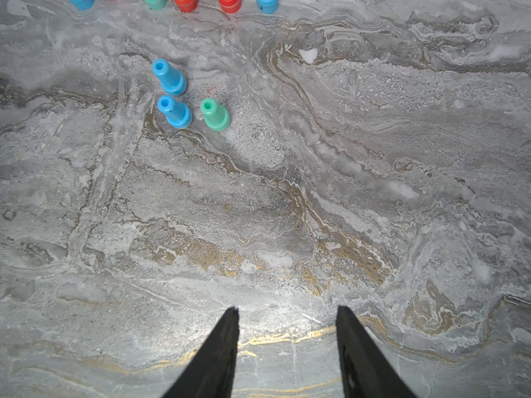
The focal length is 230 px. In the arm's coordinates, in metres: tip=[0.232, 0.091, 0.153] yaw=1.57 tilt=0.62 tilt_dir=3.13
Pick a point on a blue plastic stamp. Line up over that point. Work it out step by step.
Blue plastic stamp: pixel (171, 78)
Going straight down, the gripper lands at: (289, 266)
Offset right in the image ~ -0.125 m
Offset up in the image ~ 0.181 m
Image right, in the arm's axes = (cos(yaw), sin(yaw)) = (cos(1.57), sin(1.57)) = (0.001, 1.000)
Image up, in the arm's axes = (-sin(yaw), cos(yaw)) = (-1.000, 0.001)
Move = offset right * image right + offset up * image up = -0.125 * (0.001, 1.000) + 0.181 * (-1.000, 0.001) = (-0.181, -0.125) m
Target = tip + move = (0.232, 0.091) + (-0.181, -0.125) = (0.051, -0.034) m
Distance to move = sqrt((-0.181)**2 + (-0.125)**2) = 0.220 m
Lined up before moving (within 0.02 m)? 0.220 >= 0.02, so no
